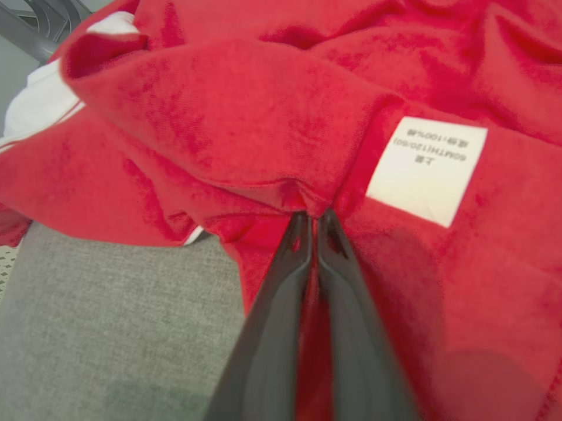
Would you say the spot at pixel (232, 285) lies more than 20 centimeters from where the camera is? no
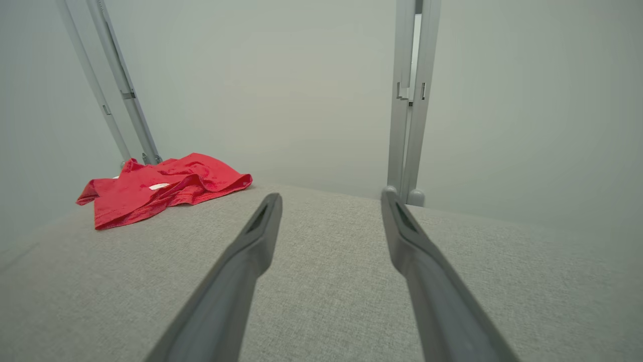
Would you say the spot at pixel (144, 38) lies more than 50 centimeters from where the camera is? yes
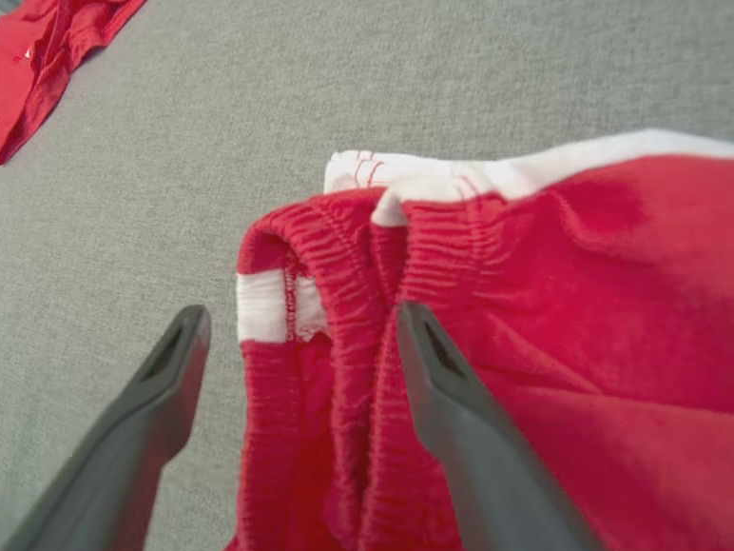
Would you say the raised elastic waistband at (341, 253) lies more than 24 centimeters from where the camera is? no
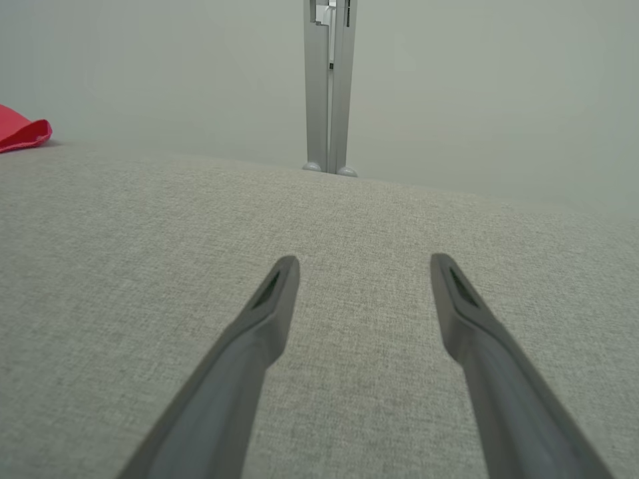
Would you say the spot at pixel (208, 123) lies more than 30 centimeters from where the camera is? yes
